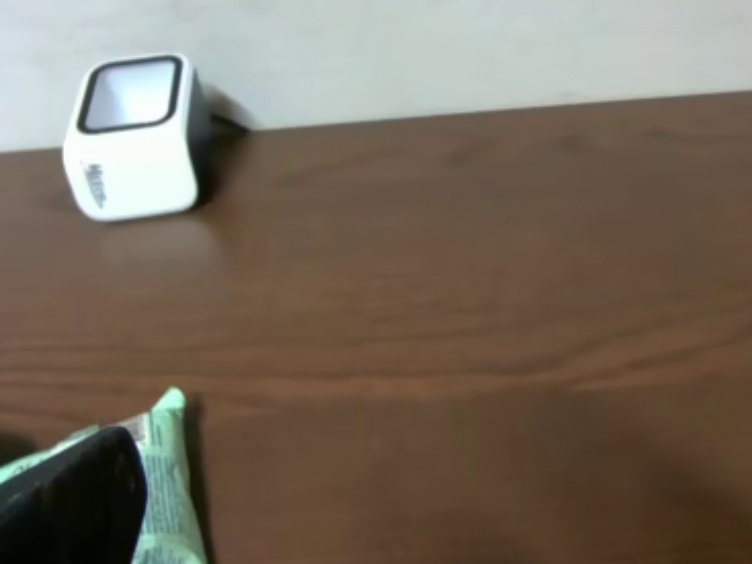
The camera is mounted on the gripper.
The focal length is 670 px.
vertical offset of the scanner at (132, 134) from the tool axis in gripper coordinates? down: 0.049 m
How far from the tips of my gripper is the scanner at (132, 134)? roughly 0.442 m
